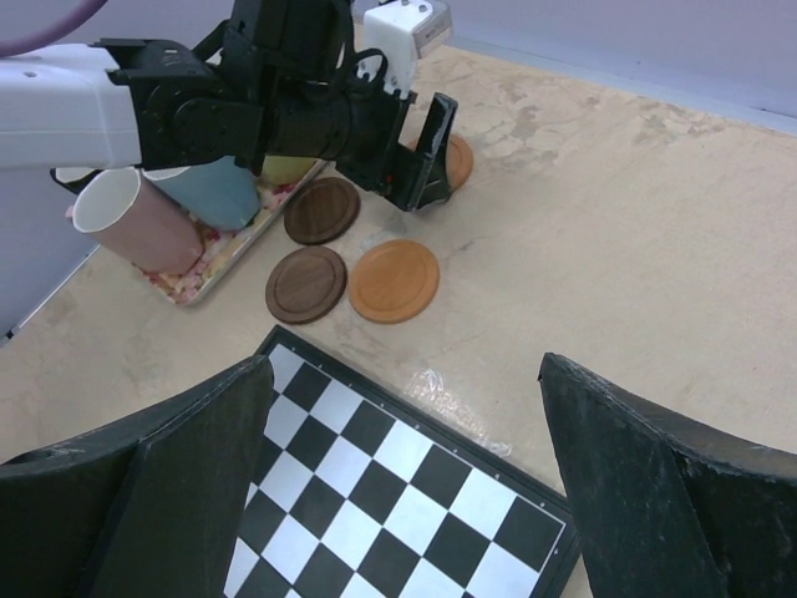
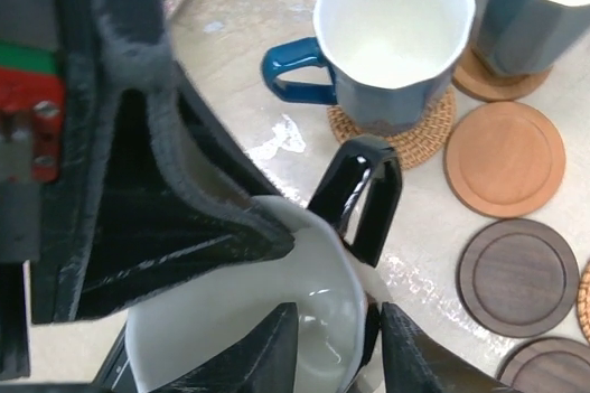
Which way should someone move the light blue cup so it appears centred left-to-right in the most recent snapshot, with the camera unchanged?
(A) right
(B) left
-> (B)
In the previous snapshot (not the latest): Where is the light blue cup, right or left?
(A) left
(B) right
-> (A)
